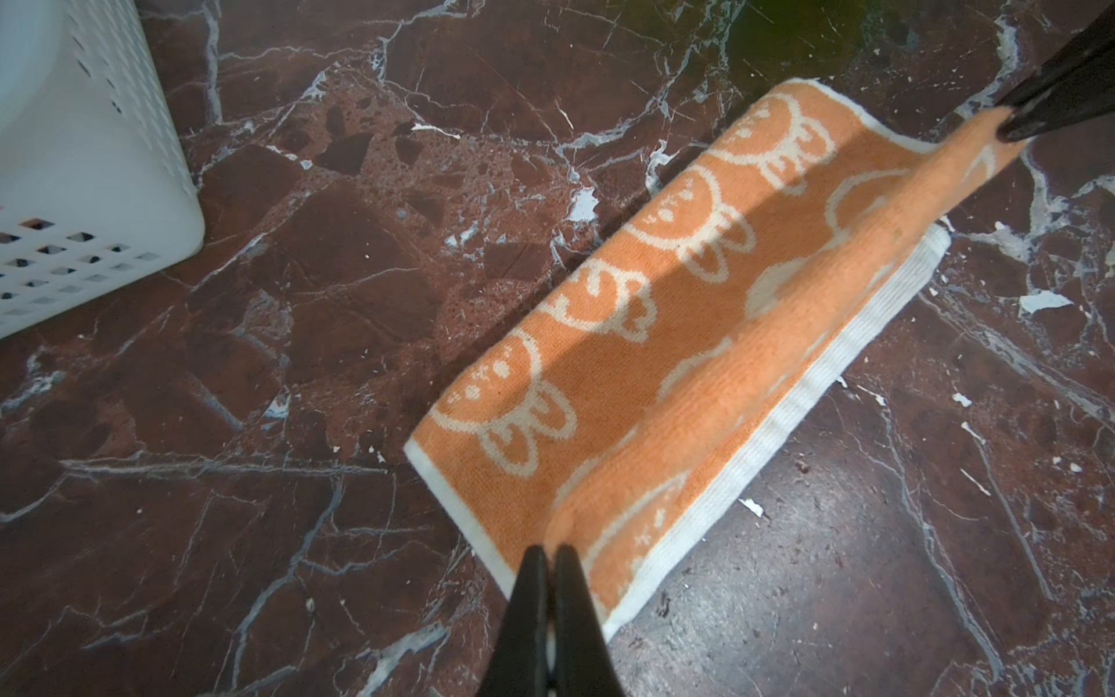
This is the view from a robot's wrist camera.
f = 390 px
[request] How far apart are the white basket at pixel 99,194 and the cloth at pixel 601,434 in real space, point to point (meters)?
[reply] 0.199 meters.
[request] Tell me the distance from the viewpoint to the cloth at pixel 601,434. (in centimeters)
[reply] 16.4 centimeters.
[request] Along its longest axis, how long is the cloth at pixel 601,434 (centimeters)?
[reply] 26.1 centimeters.
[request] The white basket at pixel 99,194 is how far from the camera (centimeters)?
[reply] 13.6 centimeters.
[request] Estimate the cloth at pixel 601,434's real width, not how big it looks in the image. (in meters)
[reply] 0.118 meters.
